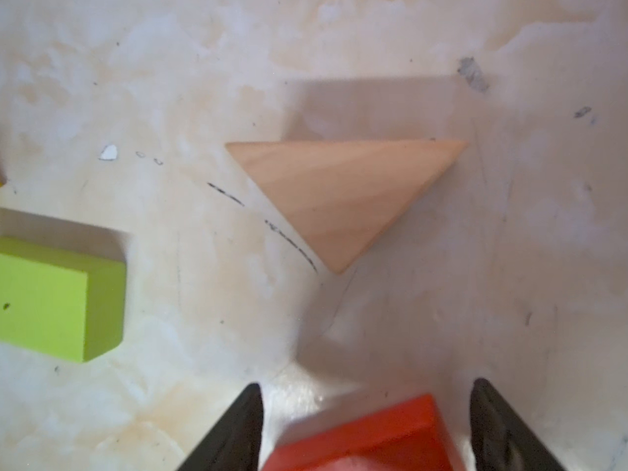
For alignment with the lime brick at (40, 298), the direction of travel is left.
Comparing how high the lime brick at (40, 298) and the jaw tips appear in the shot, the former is higher.
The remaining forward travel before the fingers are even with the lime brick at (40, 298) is 0.025 meters.
